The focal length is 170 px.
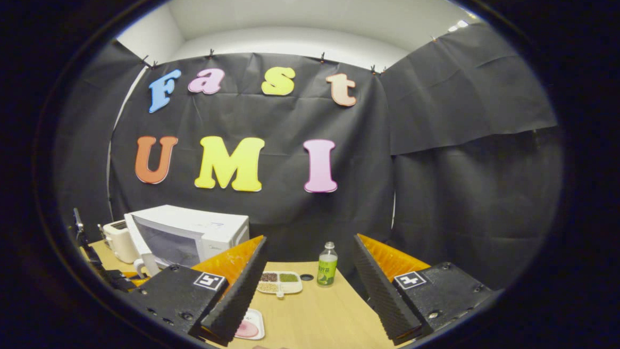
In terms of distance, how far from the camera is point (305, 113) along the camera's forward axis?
85.4cm

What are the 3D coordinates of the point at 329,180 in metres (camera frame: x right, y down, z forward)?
(0.098, 0.032, 0.850)

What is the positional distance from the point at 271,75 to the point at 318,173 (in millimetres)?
708

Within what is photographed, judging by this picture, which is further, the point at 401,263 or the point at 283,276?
the point at 283,276

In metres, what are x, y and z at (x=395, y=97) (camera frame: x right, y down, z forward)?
(0.551, -0.552, 0.888)

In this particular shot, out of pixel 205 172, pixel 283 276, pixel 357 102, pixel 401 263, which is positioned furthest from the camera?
pixel 357 102

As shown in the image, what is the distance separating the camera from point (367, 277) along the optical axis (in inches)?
3.75

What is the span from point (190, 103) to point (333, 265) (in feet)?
3.641

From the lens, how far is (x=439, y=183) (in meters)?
0.634

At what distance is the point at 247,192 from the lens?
30.21 inches

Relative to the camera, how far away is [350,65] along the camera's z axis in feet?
3.218

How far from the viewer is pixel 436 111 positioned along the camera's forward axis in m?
0.618

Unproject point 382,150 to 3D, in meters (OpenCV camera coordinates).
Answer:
(0.431, -0.157, 0.938)

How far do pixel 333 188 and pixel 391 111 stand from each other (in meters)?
0.667

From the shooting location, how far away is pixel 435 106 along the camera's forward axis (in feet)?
2.017

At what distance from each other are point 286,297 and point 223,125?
0.893m

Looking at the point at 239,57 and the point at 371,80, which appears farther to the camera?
the point at 371,80

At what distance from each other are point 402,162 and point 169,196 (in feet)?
4.188

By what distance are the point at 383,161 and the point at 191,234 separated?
0.999 metres

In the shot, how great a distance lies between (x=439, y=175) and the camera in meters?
0.636

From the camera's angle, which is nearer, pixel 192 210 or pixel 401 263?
pixel 401 263

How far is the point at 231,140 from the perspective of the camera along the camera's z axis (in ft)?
2.508

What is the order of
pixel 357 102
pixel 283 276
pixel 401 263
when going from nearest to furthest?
pixel 401 263 < pixel 283 276 < pixel 357 102
